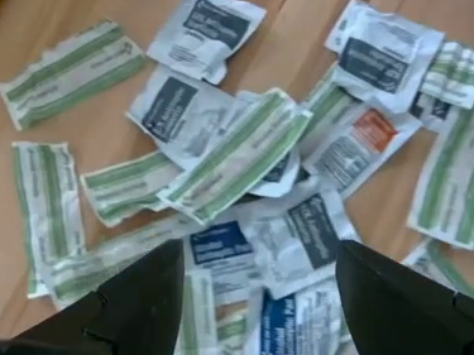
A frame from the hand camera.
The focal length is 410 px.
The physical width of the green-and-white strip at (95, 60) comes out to 4 cm.
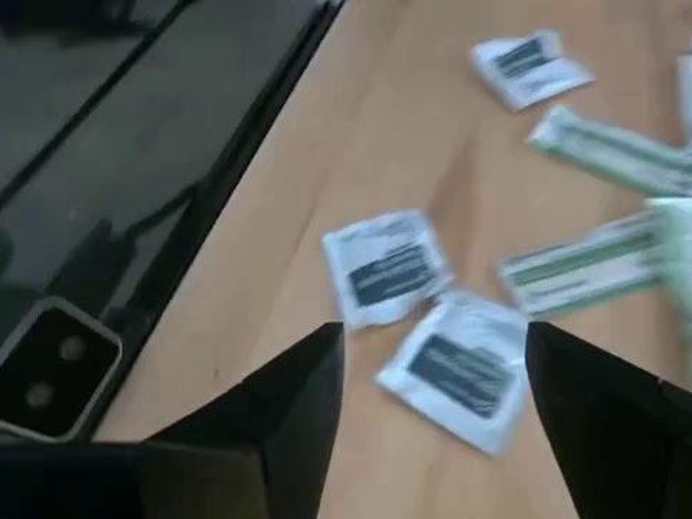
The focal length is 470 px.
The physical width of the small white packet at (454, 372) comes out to 5 cm.
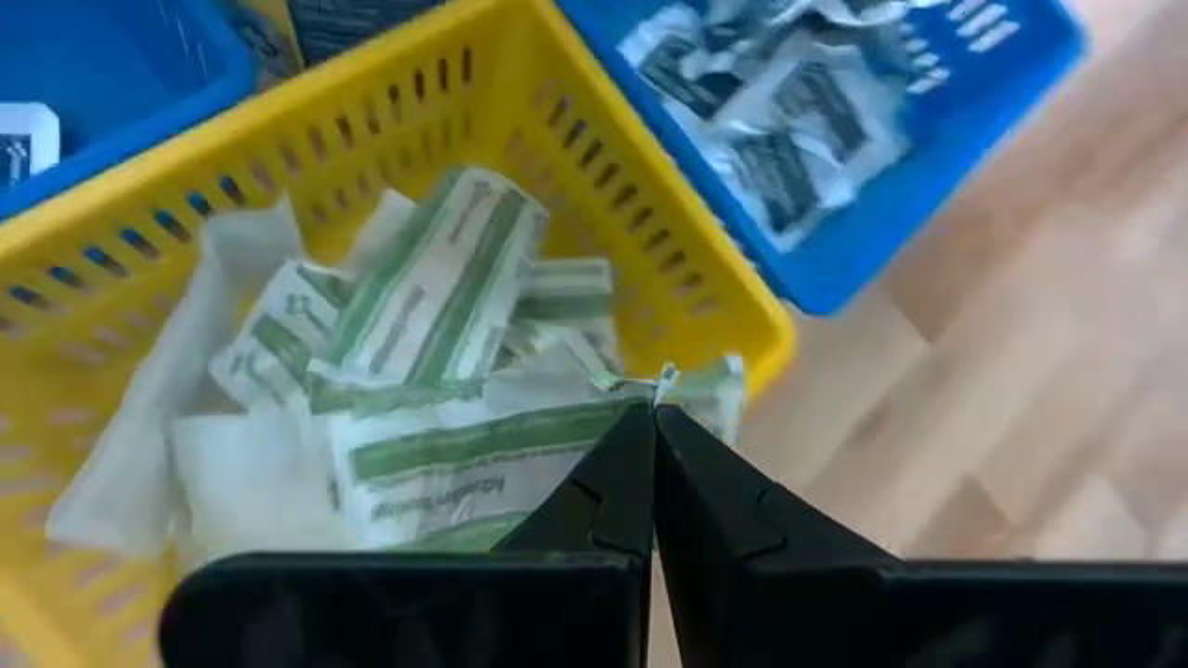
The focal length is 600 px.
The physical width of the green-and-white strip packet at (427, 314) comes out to 3 cm.
